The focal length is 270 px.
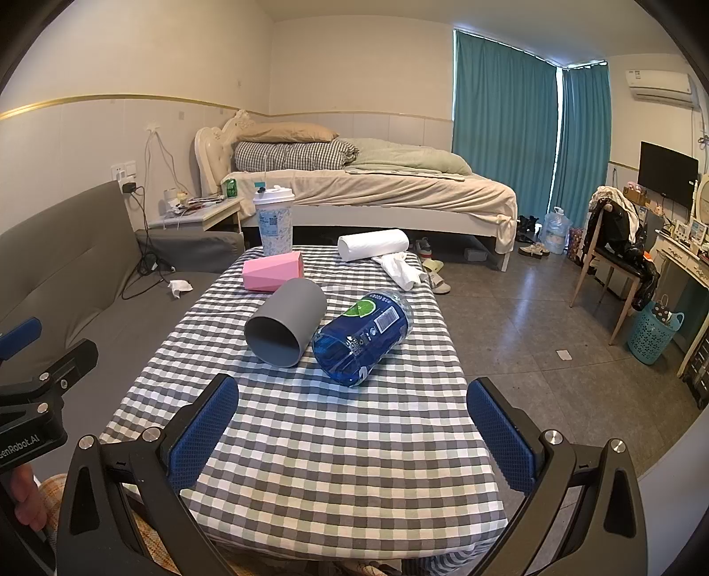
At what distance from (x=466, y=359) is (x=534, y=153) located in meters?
3.250

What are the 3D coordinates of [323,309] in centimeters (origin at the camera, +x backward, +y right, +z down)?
(-34.0, -3.9, 1.5)

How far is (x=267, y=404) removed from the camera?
252 millimetres

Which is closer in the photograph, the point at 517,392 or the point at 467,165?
the point at 517,392

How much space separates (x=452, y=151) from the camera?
2.737m

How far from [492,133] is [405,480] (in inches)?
141.39

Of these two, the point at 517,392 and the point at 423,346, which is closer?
the point at 423,346

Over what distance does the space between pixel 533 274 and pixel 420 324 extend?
75.11 inches

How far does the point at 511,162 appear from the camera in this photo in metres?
2.716

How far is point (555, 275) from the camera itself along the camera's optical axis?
1.789 meters

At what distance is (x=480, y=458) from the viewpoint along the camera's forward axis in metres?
0.196

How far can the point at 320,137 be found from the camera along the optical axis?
164.9 cm

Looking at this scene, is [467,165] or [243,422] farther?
[467,165]

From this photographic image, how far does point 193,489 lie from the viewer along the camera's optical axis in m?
0.156

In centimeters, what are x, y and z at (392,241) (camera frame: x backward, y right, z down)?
(-55.9, 7.9, -11.7)

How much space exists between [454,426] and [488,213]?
1679mm

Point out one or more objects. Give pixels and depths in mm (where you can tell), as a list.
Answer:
- blue water bottle (363, 334)
- white roll (372, 243): 548 mm
- tall lidded drink cup (274, 219): 505 mm
- pink box (272, 274): 415 mm

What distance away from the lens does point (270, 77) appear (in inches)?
90.45
